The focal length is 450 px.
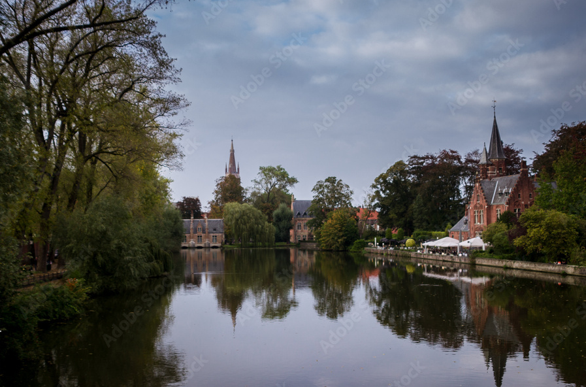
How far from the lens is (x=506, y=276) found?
86.1 ft

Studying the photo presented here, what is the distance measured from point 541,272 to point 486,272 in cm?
347

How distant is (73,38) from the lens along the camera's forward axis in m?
17.7

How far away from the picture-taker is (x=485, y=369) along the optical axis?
957 cm

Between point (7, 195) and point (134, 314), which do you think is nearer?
point (7, 195)

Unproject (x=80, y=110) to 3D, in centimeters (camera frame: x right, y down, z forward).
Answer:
(-820, -318, 1769)

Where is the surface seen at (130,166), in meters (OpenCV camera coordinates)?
(-7.83, -1.31, 22.08)

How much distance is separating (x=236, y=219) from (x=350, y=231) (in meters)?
17.0

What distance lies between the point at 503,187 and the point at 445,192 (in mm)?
11243

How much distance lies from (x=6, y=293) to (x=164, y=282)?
16461 mm

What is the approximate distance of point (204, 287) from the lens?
77.3ft

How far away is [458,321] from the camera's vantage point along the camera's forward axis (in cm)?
1432

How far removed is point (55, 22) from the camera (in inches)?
606

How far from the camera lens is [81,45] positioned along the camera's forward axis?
1817 centimetres

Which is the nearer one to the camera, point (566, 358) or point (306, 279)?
point (566, 358)

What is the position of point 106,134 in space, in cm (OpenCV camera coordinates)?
(-786, -249, 1928)

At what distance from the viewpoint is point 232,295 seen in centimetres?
2074

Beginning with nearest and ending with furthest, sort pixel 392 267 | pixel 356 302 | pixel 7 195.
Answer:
1. pixel 7 195
2. pixel 356 302
3. pixel 392 267

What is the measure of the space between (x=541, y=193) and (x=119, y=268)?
3024 cm

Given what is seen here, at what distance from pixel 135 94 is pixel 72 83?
3692 mm

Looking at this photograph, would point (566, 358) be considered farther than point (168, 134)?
No

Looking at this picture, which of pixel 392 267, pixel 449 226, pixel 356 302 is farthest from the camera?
pixel 449 226

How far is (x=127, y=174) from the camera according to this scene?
21.4 m
